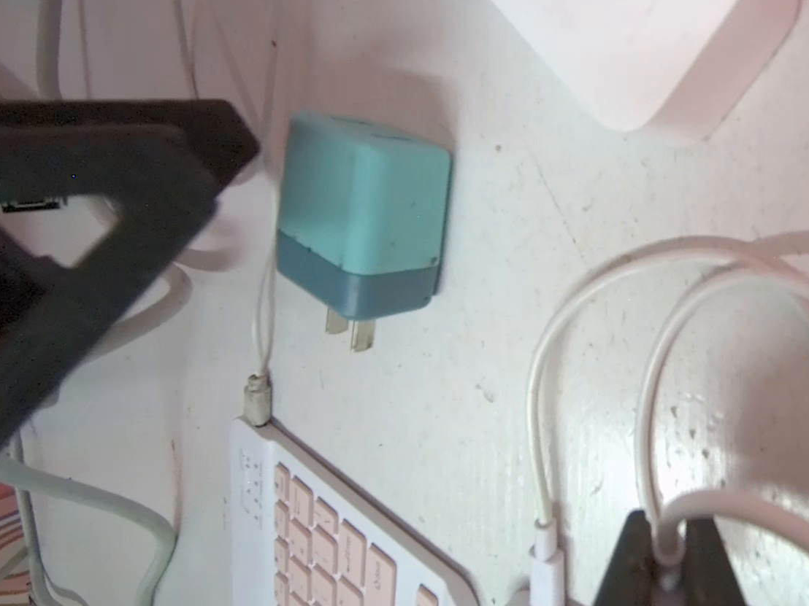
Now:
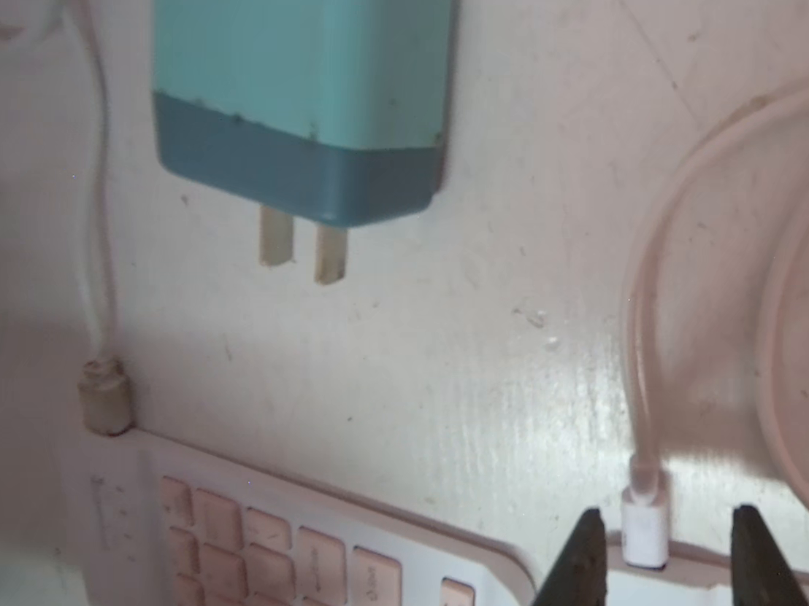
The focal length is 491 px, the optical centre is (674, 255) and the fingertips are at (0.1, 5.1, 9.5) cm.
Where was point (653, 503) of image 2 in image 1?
[549, 560]
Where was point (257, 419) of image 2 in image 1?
[332, 433]
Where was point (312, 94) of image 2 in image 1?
[343, 241]
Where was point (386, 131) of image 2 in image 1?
[387, 262]
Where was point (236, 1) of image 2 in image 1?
[315, 184]
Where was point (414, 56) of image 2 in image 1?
[413, 213]
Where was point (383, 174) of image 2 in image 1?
[387, 287]
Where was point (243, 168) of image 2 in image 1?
[310, 280]
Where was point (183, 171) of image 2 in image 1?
[286, 276]
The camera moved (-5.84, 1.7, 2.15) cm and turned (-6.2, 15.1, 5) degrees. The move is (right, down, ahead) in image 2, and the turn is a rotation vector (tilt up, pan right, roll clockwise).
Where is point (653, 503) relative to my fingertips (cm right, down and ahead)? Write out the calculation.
Same point in image 1: (549, 560)
Lens distortion: small
Corrected for the turn = (549, 560) rotated by (6.2, -15.1, -5) degrees = (438, 532)
Shift in x = 438 - 653 = -215 px
Pixels from centre = 438 - 674 = -236 px
Depth = (focal length * move right - pixels from centre * move ahead) / shift = (491 * (-5.84) - (-236) * 2.15) / (-215) = (-2867.44 - (-507.4)) / (-215) = -2360.04 / (-215) = 11.0 cm
Right of the camera ≈ -0.5 cm
Down from the camera ≈ 5.2 cm
Offset = (right, down, depth) - fingertips = (-0.5, 5.2, 11.0) - (0.1, 5.1, 9.5) = (-0.6, 0.1, 1.5) cm
If I closed now, would that point be between the fingertips? maybe
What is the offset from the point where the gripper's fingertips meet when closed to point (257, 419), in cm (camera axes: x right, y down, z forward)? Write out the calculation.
Same point in image 1: (332, 433)
Lens distortion: small
Corrected for the turn = (332, 433) rotated by (6.2, -15.1, -5) degrees = (133, 454)
Shift in x = 133 - 257 = -124 px
Pixels from centre = 133 - 674 = -541 px
Depth = (focal length * move right - pixels from centre * move ahead) / shift = (491 * (-5.84) - (-541) * 2.15) / (-124) = (-2867.44 - (-1163.15)) / (-124) = -1704.29 / (-124) = 13.7 cm
Right of the camera ≈ -11.6 cm
Down from the camera ≈ 4.3 cm
Offset = (right, down, depth) - fingertips = (-11.6, 4.3, 13.7) - (0.1, 5.1, 9.5) = (-11.7, -0.8, 4.2) cm
If I closed now, would that point be between the fingertips? no
